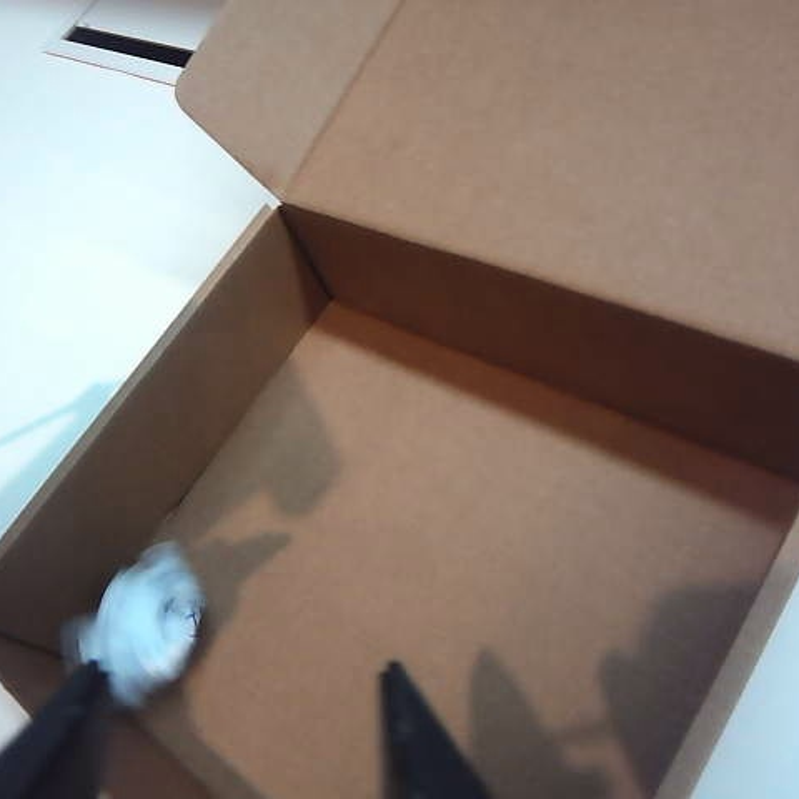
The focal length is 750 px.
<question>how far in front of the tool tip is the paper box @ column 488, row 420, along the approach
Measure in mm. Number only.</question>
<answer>174</answer>
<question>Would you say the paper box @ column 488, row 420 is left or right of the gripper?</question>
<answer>right</answer>
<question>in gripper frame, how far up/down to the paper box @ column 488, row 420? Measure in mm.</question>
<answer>72 down</answer>
